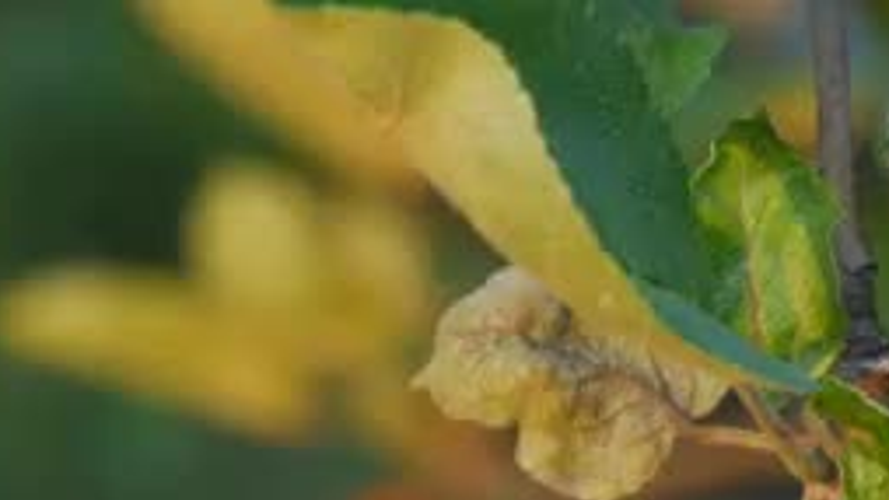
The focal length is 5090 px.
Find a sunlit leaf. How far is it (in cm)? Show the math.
Pixel: (561, 389)
Edge pixels: (439, 326), (673, 442)
Span in pixels = √((673 - 439)² + (442 - 326)²) = 261 px
True span ≈ 3.1 cm
Depth = focal length × true span / span in pixels = 5090 × 3.1 / 261 = 60.5 cm
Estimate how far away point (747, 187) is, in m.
0.596
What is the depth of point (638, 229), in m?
0.564
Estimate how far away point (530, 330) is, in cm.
59.6
